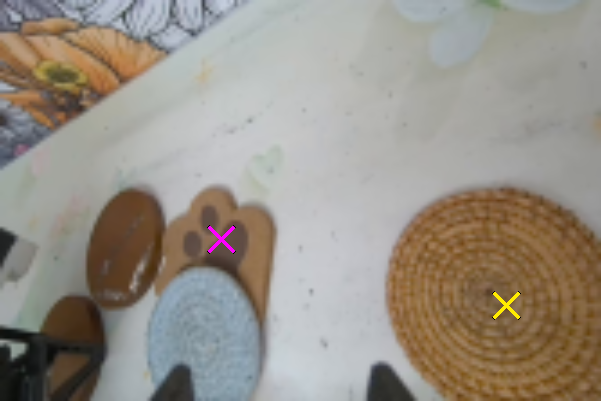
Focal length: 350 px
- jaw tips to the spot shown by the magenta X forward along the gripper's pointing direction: 7.0 inches
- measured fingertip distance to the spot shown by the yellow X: 5.7 inches
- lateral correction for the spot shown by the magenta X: 1.7 inches left
